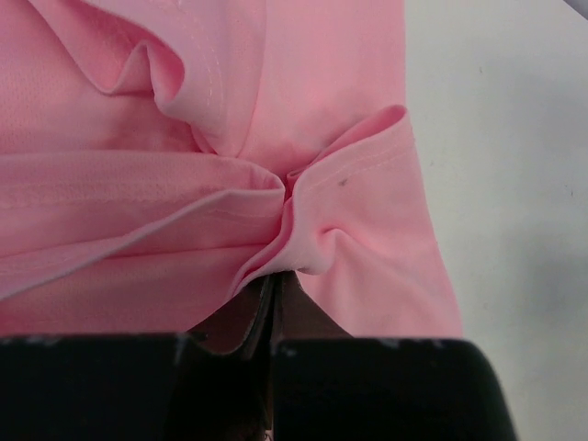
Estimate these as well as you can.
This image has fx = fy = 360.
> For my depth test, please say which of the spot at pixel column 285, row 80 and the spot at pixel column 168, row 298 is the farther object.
spot at pixel column 285, row 80
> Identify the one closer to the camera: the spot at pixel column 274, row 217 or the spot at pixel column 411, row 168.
spot at pixel column 274, row 217
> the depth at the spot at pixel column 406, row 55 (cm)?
21.1
